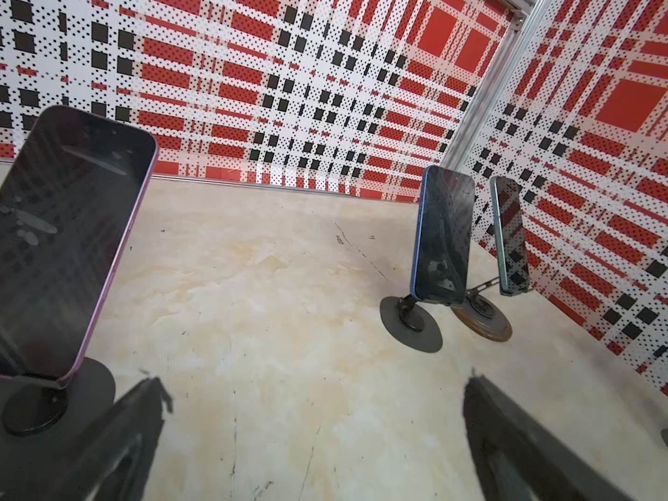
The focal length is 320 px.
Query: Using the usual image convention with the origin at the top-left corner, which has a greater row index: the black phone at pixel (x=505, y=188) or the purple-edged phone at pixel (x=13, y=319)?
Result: The purple-edged phone.
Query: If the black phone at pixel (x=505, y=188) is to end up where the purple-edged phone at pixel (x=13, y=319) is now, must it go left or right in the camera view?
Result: Left.
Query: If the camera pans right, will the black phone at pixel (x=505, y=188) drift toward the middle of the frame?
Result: Yes.
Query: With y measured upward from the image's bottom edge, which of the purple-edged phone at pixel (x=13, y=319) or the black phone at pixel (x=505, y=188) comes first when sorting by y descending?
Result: The black phone.
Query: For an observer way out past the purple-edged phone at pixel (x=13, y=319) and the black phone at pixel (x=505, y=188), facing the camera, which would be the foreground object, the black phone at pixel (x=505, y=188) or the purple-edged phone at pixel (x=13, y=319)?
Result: The black phone.
